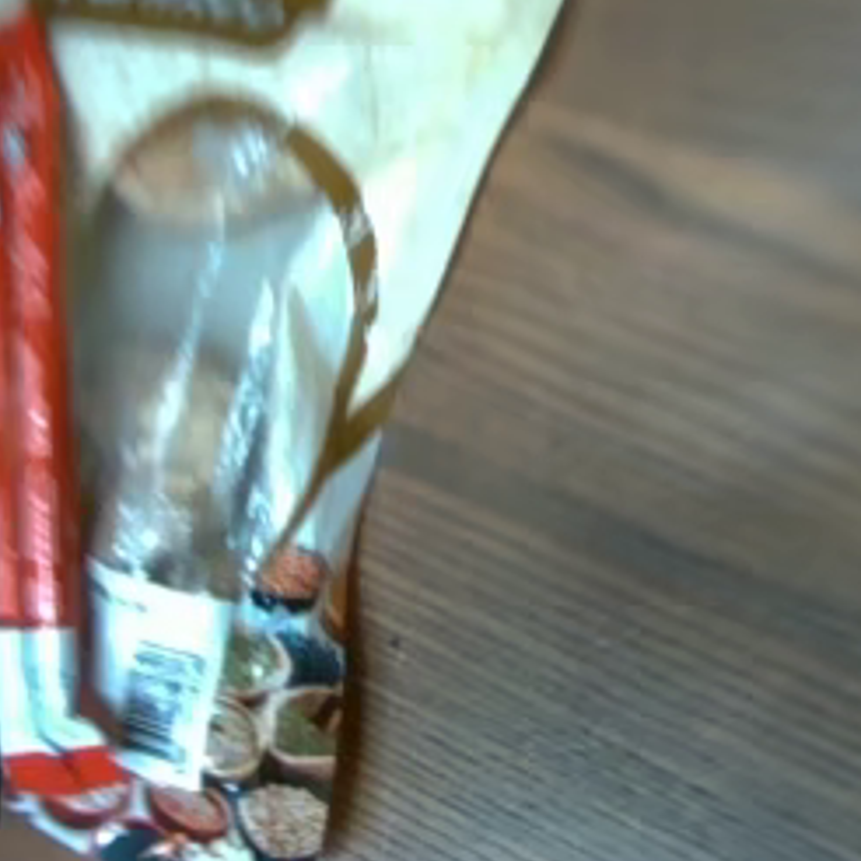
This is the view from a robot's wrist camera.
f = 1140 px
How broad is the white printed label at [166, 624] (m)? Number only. 0.024
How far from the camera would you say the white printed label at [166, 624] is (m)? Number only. 0.219
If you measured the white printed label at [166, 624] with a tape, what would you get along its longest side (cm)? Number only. 3.5
